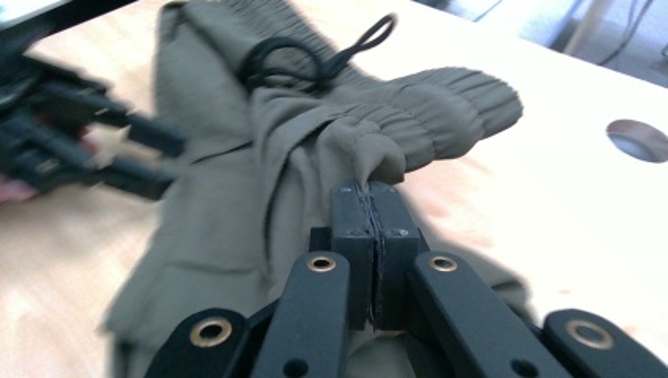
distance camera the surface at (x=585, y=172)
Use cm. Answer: 25.3cm
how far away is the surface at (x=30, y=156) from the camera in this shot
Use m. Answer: 0.186m
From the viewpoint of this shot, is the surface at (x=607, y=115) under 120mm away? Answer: nope
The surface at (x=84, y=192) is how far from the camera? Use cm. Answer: 26.2cm
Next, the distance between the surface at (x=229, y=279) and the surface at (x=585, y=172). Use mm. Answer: 262mm
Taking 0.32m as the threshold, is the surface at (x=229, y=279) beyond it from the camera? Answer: nope
